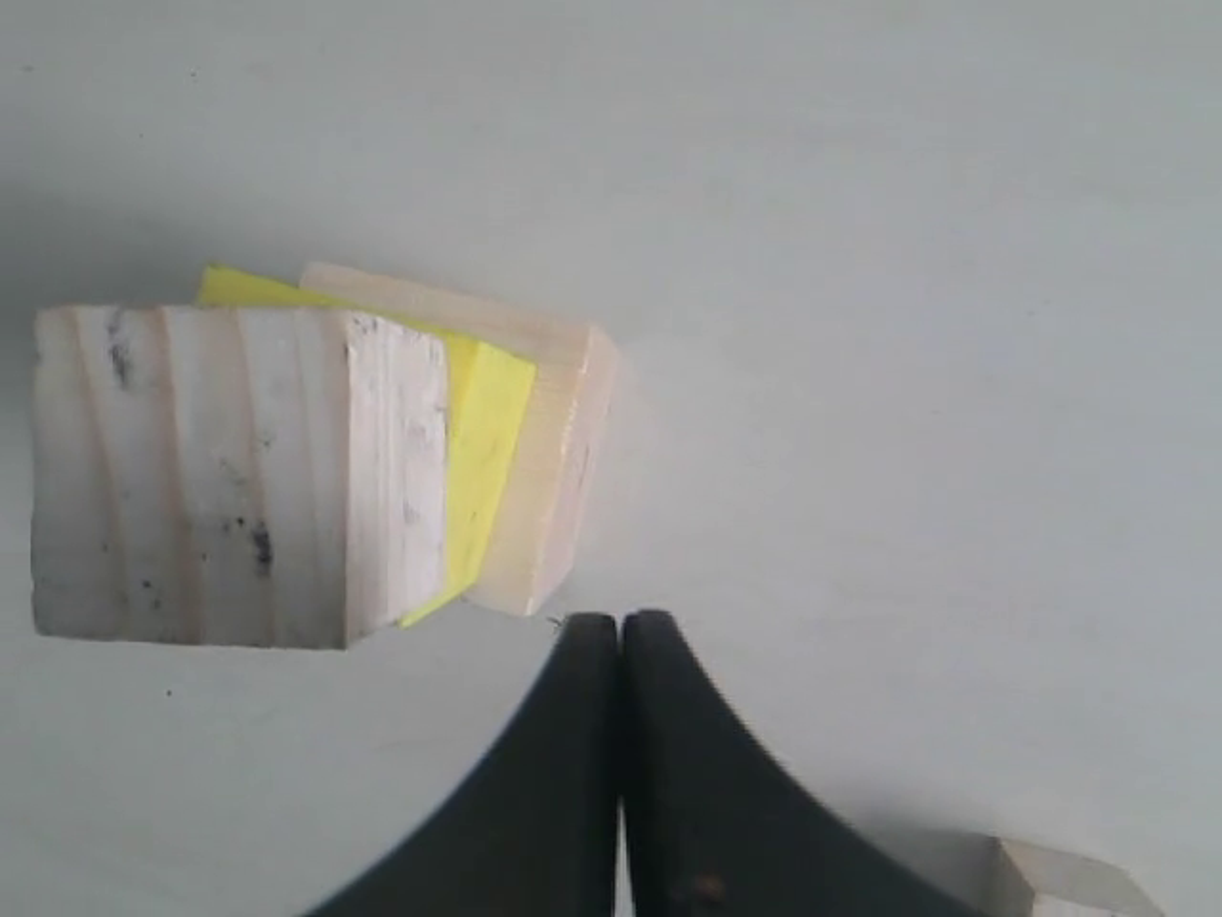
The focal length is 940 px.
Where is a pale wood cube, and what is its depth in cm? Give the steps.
Position in the image: (239, 463)
Endpoints: (236, 642), (241, 309)
Size in pixels = √((241 - 236)² + (642 - 309)²) = 333 px
Physical size ≈ 4.8 cm
Depth = focal length × physical size / size in pixels = 940 × 4.8 / 333 = 13.5 cm
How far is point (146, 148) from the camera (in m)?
0.346
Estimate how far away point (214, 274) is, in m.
0.192
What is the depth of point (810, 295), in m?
0.319
